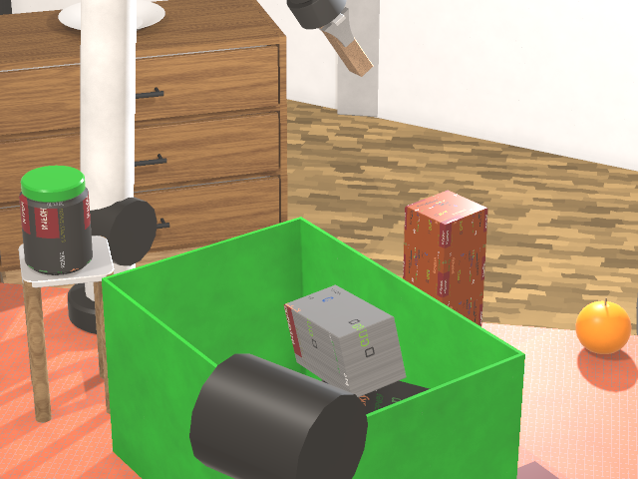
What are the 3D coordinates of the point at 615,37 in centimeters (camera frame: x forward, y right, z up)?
(457.1, 83.9, 57.1)

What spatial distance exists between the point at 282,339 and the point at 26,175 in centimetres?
35.8

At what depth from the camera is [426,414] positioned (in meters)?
1.524

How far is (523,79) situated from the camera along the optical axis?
4.764 metres

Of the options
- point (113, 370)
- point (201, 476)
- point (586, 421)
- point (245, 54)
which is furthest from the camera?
point (245, 54)

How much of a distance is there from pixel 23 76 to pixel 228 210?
55.2 centimetres

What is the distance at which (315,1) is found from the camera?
88.28 inches

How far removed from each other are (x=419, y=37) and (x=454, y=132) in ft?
1.020

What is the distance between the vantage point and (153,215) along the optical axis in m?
2.033

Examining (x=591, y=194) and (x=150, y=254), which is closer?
(x=150, y=254)

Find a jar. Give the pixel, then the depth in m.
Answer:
(55, 220), 1.764 m

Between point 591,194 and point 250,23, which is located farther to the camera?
point 591,194

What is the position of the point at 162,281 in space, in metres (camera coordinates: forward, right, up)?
(1.764, -0.170, -0.046)

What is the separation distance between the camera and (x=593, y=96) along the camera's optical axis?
184.10 inches

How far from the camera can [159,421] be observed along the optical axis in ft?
5.556

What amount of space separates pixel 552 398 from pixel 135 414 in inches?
20.00

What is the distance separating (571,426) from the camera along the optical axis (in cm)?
186.4

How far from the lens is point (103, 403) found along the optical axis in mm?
1906
